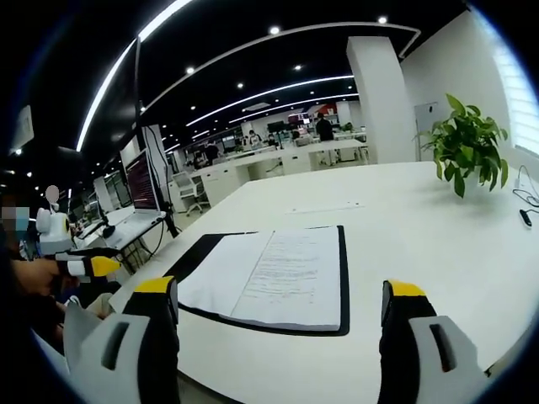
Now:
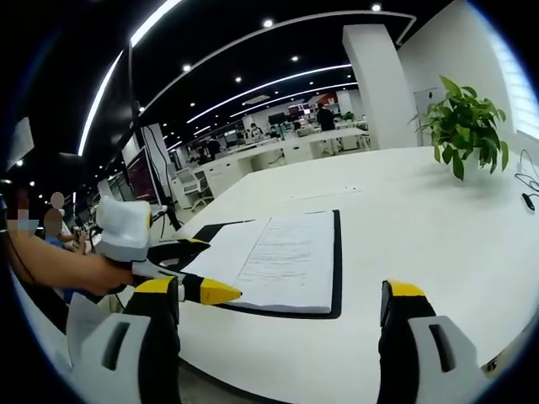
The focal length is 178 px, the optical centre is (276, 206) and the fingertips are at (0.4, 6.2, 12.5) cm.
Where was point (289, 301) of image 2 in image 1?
[297, 319]
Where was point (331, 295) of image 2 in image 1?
[339, 313]
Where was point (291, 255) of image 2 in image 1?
[298, 271]
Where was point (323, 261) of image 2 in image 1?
[330, 278]
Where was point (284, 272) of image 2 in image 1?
[291, 289]
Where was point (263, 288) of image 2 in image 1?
[269, 305]
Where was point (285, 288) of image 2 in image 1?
[293, 305]
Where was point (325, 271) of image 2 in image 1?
[333, 289]
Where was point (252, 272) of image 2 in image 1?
[257, 288]
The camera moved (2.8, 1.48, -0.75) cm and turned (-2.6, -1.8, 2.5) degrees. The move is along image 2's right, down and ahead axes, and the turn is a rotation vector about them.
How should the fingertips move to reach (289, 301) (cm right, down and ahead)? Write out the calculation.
Match in image 1: (297, 319)
Lens distortion: too large to triangulate
Depth by eye ≈ 24.7 cm
Right of the camera ≈ 2.0 cm
Down from the camera ≈ 14.8 cm
From the fingertips = (right, down, depth) - fingertips = (2.0, 14.8, 24.7) - (0.4, 6.2, 12.5) = (1.6, 8.6, 12.2) cm
If I closed now, would that point be between the fingertips? no
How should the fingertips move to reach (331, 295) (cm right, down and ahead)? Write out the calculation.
Match in image 1: (339, 313)
Lens distortion: too large to triangulate
Depth by eye ≈ 23.7 cm
Right of the camera ≈ 8.3 cm
Down from the camera ≈ 13.5 cm
From the fingertips = (right, down, depth) - fingertips = (8.3, 13.5, 23.7) - (0.4, 6.2, 12.5) = (7.9, 7.3, 11.2) cm
If I closed now, would that point be between the fingertips? no
